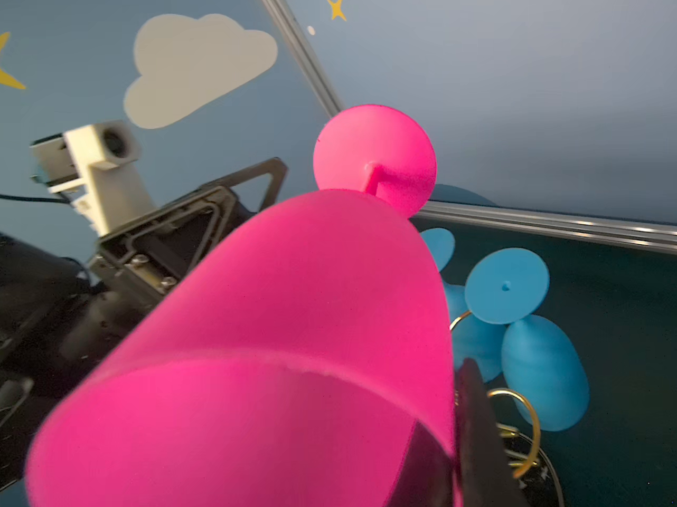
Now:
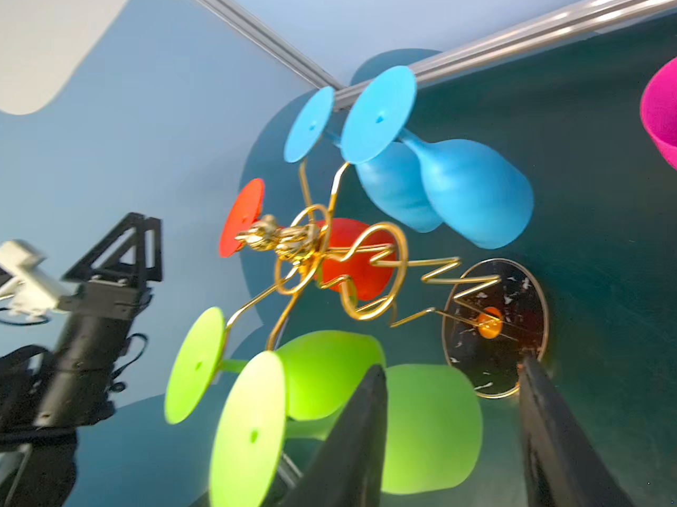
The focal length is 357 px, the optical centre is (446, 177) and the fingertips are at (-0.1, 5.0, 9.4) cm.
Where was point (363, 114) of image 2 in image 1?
[487, 274]
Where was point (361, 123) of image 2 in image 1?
[486, 283]
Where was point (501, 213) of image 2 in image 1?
[564, 402]
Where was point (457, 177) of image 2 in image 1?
[541, 356]
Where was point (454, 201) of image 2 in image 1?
[532, 375]
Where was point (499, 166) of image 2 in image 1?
[572, 358]
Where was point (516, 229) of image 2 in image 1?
[570, 420]
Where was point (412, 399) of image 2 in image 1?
out of view
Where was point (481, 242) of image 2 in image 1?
[542, 422]
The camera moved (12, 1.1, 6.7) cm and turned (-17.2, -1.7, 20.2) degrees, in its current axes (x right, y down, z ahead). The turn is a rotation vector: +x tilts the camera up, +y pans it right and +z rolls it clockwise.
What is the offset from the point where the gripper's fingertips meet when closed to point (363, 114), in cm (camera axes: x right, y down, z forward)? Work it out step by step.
In image 1: (487, 274)
Lens distortion: small
Corrected for the turn = (487, 274) rotated by (17.2, 1.7, -20.2) degrees = (508, 146)
Shift in x = 508 - 363 = 145 px
Pixels from centre = 508 - 446 = 62 px
Depth = (focal length * move right - pixels from centre * move ahead) / shift = (357 * 12 - 62 * 6.7) / 145 = (4284 - 415.4) / 145 = 3868.6 / 145 = 26.7 cm
Right of the camera ~ -6.2 cm
Down from the camera ~ -4.4 cm
Offset = (right, down, depth) - fingertips = (-6.2, -4.4, 26.7) - (-0.1, 5.0, 9.4) = (-6.1, -9.4, 17.3) cm
Would closing now pinch that exact spot? no
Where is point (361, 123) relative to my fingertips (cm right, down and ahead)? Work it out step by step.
In image 1: (486, 283)
Lens distortion: small
Corrected for the turn = (486, 283) rotated by (17.2, 1.7, -20.2) degrees = (510, 154)
Shift in x = 510 - 361 = 149 px
Pixels from centre = 510 - 446 = 64 px
Depth = (focal length * move right - pixels from centre * move ahead) / shift = (357 * 12 - 64 * 6.7) / 149 = (4284 - 428.8) / 149 = 3855.2 / 149 = 25.9 cm
Right of the camera ~ -6.1 cm
Down from the camera ~ -3.6 cm
Offset = (right, down, depth) - fingertips = (-6.1, -3.6, 25.9) - (-0.1, 5.0, 9.4) = (-6.0, -8.6, 16.5) cm
Would closing now pinch that exact spot? no
